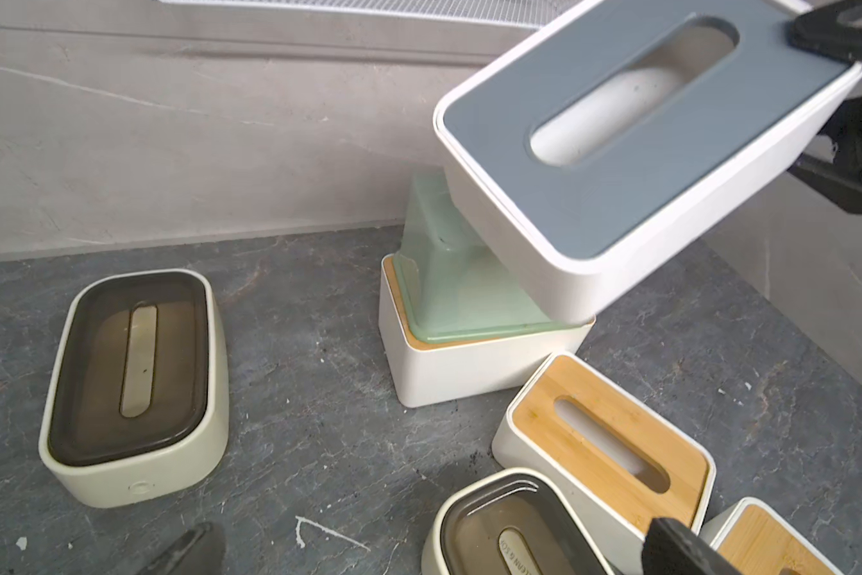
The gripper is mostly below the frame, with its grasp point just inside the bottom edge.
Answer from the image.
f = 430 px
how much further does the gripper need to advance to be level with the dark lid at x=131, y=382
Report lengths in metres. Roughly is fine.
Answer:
0.23 m
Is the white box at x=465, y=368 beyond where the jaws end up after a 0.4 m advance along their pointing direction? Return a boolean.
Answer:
false
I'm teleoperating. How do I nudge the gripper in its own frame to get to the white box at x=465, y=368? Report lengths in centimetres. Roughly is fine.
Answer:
3 cm right; 16 cm down; 30 cm forward
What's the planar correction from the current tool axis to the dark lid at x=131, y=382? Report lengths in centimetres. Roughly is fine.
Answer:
26 cm left; 13 cm down
